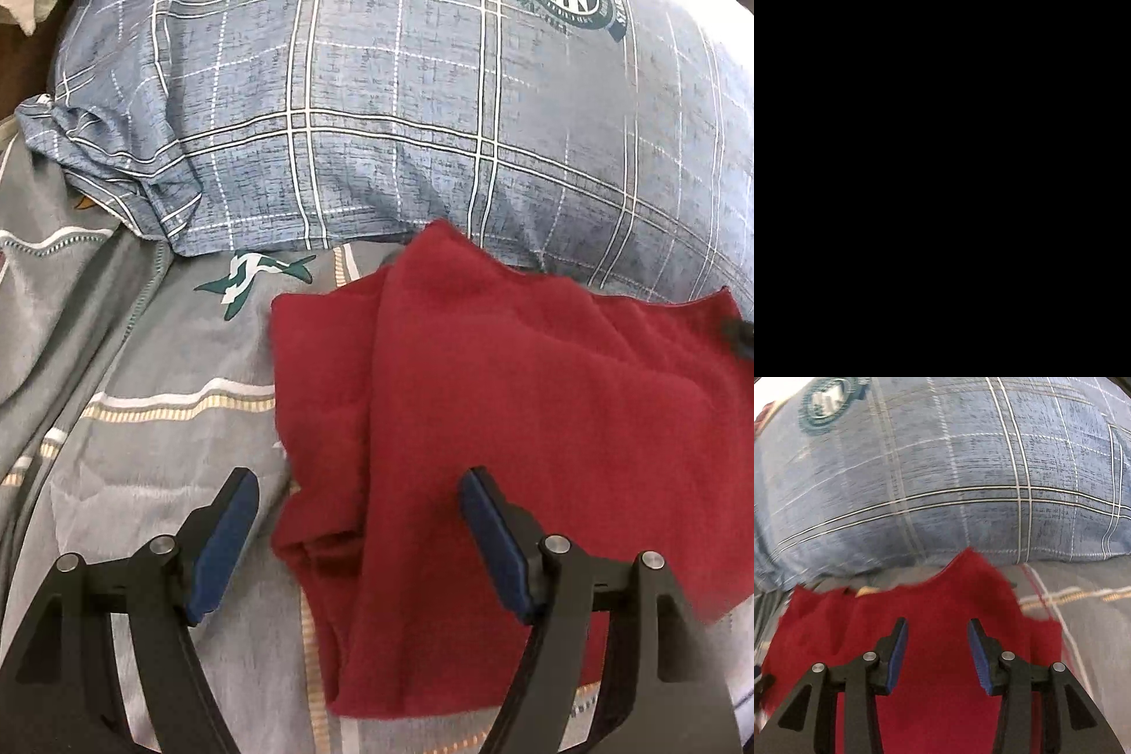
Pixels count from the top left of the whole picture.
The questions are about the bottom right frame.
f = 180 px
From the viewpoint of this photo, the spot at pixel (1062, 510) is 7 inches away.
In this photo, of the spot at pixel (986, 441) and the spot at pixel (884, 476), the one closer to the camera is the spot at pixel (986, 441).
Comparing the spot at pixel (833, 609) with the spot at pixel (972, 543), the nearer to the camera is the spot at pixel (833, 609).
